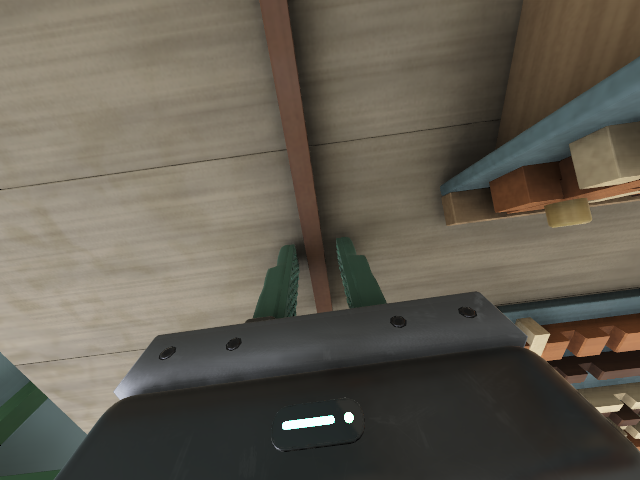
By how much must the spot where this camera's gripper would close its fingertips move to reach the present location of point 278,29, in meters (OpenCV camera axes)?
(-0.017, -0.104, -0.062)

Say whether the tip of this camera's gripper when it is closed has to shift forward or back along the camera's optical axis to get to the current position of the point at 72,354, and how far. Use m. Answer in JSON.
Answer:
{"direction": "forward", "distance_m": 0.040}

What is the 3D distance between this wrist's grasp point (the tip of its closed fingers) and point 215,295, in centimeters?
9.2

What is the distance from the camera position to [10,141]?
131mm

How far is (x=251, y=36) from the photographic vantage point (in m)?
0.12

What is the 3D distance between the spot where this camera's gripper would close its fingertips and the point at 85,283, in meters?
0.18

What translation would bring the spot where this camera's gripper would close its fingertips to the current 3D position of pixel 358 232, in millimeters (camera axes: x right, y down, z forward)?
(30, -15, 1)

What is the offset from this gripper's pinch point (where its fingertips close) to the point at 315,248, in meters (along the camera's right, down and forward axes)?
(-0.001, -0.004, -0.015)

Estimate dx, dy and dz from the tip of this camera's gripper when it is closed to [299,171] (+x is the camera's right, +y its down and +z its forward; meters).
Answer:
(-0.009, -0.048, -0.036)

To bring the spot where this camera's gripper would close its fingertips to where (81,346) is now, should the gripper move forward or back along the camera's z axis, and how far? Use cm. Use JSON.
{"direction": "forward", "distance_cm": 3.7}

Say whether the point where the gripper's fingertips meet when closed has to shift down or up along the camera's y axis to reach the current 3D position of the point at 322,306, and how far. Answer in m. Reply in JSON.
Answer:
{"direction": "down", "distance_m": 0.041}

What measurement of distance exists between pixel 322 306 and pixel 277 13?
167 mm

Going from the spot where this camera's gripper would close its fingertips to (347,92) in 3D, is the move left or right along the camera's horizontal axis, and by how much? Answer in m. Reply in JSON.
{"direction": "right", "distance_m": 0.018}

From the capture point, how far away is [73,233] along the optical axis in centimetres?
15.6

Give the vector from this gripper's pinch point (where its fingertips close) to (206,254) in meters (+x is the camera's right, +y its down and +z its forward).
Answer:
(-0.082, 0.001, 0.003)

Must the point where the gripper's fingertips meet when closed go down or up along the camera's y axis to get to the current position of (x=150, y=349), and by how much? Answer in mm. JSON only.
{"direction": "down", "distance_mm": 25}

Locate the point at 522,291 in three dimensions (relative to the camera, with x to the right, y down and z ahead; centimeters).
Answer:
(17.5, 4.4, 19.4)

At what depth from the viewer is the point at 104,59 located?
11.7 centimetres
